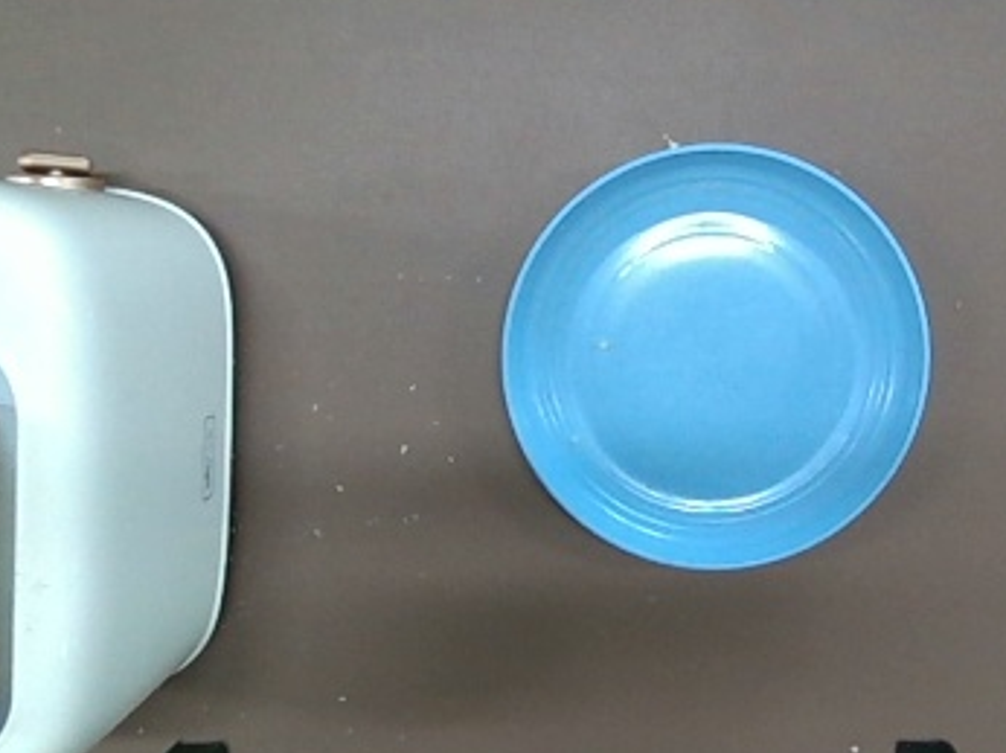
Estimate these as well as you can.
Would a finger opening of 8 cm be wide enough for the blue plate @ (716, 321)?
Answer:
nope
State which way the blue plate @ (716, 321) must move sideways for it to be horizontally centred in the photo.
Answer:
left
